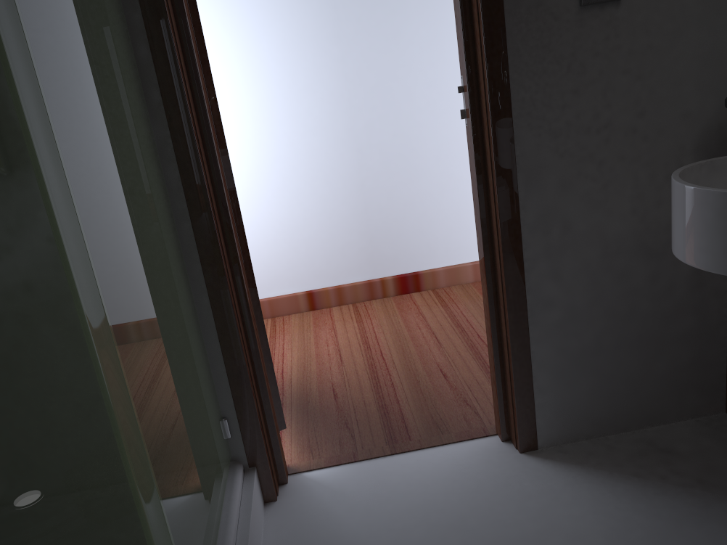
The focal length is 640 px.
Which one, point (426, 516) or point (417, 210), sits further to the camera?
point (417, 210)

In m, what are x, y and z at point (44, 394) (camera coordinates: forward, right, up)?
(0.97, -0.48, -0.18)

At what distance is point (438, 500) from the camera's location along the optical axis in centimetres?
182

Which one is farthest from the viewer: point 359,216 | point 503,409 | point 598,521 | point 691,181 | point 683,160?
point 359,216

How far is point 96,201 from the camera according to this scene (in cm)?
108

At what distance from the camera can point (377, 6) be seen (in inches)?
120

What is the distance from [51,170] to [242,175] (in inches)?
92.8

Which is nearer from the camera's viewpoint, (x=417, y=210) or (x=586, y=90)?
(x=586, y=90)

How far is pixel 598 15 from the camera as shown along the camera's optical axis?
1.62 metres

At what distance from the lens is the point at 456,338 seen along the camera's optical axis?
2.82 m

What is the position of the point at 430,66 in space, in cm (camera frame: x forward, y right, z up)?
(315, 33, 101)

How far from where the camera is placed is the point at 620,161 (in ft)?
5.70

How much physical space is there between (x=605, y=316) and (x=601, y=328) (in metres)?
0.04

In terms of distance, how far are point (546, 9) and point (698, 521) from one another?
52.2 inches

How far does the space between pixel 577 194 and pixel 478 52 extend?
1.53 ft

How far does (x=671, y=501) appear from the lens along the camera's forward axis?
167cm

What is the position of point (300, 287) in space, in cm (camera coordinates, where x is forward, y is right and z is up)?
(340, -34, -8)

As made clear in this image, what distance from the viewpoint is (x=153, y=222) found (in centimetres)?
144

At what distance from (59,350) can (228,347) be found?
83cm

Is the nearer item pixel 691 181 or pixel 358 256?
pixel 691 181

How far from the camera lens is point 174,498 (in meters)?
1.23

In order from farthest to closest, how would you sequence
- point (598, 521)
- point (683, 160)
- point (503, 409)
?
point (503, 409)
point (683, 160)
point (598, 521)

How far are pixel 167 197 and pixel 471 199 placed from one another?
80.5 inches
